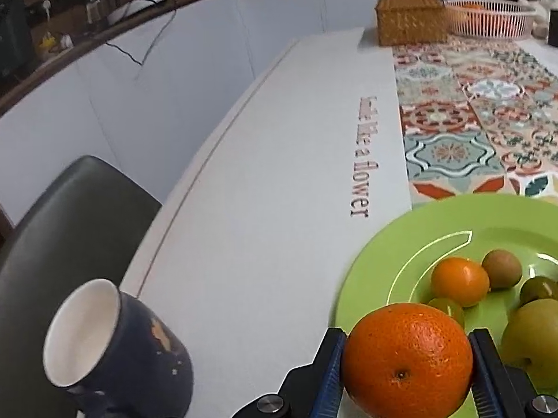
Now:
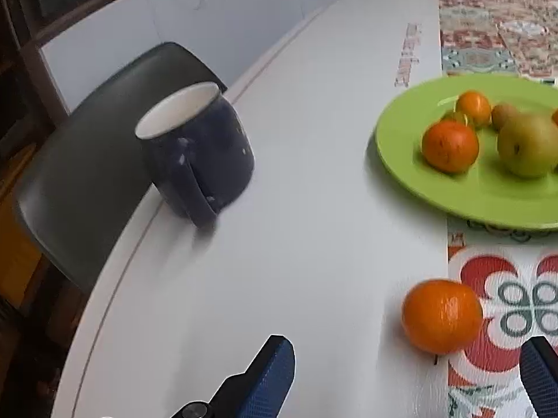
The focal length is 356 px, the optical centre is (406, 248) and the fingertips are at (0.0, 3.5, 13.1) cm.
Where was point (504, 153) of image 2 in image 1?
[510, 360]
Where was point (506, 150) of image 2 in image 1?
[514, 360]
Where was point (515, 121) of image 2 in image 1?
[522, 318]
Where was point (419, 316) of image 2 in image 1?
out of view
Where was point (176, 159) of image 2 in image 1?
out of view
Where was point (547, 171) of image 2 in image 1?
out of view
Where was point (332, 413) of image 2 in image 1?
out of view
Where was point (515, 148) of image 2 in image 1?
[525, 360]
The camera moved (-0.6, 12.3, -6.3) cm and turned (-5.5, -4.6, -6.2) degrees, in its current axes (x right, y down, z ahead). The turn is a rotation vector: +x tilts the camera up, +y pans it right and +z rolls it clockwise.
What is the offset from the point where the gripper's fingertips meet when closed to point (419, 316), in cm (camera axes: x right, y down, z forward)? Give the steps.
Same point in image 1: out of view, so can't triangulate
Estimated depth ≈ 16.3 cm
Right of the camera = (x - centre x) · depth / focal length = (419 - 406) · 16.3 / 356 = 0.6 cm
Down from the camera = (y - centre y) · depth / focal length = (316 - 248) · 16.3 / 356 = 3.1 cm
From the fingertips = (right, down, depth) - fingertips = (0.6, 3.1, 16.3) - (0.0, 3.5, 13.1) = (0.6, -0.4, 3.2) cm
Between the fingers? no
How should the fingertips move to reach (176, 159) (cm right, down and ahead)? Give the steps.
Same point in image 1: out of view, so can't triangulate
Estimated depth ≈ 19.8 cm
Right of the camera ≈ -15.6 cm
Down from the camera ≈ -6.0 cm
From the fingertips = (right, down, depth) - fingertips = (-15.6, -6.0, 19.8) - (0.0, 3.5, 13.1) = (-15.6, -9.5, 6.7) cm
Between the fingers? no
